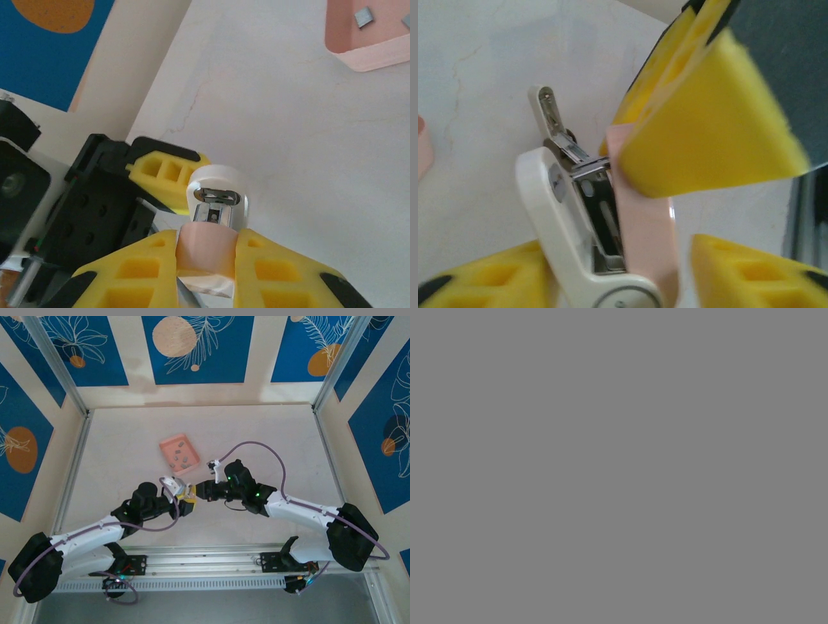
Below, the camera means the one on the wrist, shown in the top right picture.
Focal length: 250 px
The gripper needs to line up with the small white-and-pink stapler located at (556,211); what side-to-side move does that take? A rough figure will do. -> left 0.02 m
